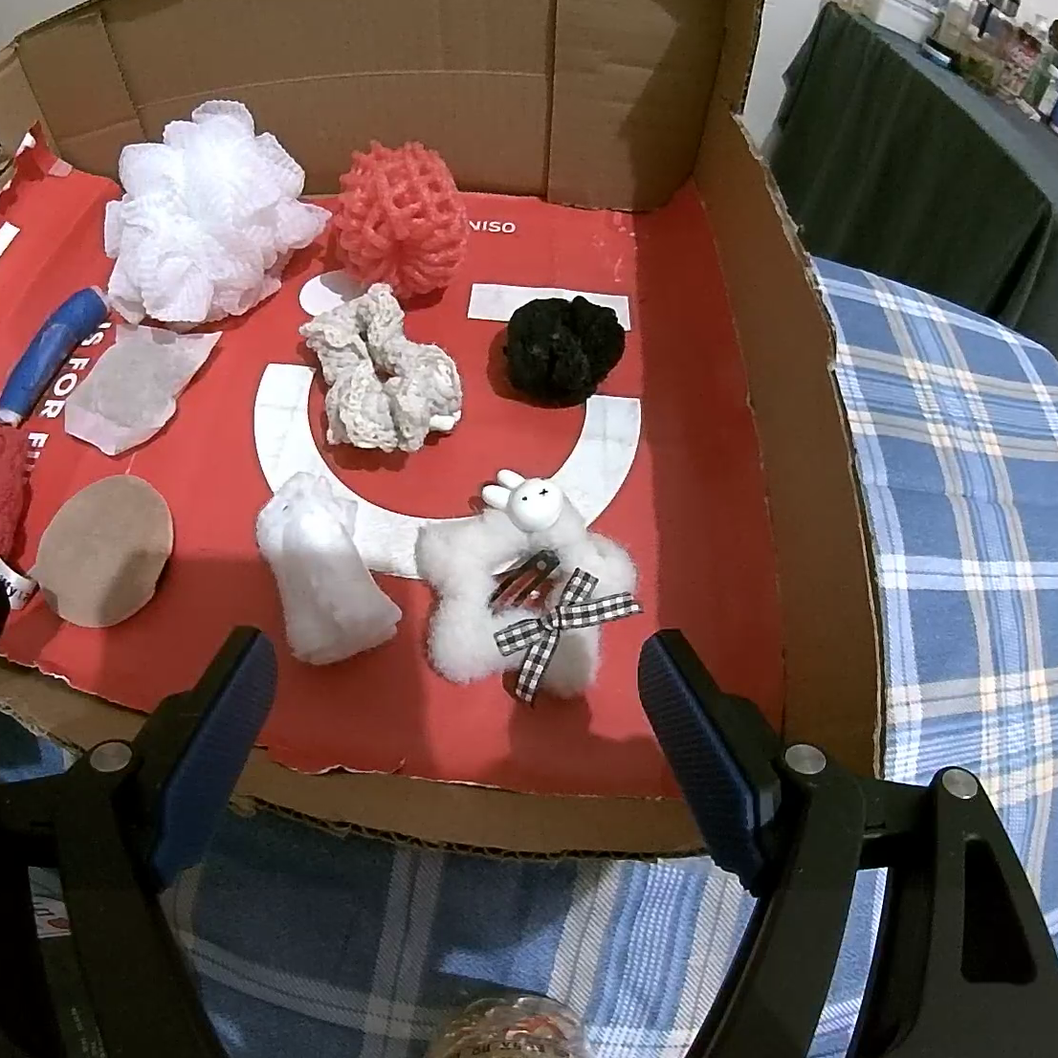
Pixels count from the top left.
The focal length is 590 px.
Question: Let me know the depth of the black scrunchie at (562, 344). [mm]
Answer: 183 millimetres

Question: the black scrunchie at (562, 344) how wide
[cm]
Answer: 4.0 centimetres

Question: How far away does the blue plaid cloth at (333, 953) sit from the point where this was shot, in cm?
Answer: 12.0 centimetres

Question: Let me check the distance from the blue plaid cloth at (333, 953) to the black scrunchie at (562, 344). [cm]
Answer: 19.4 centimetres

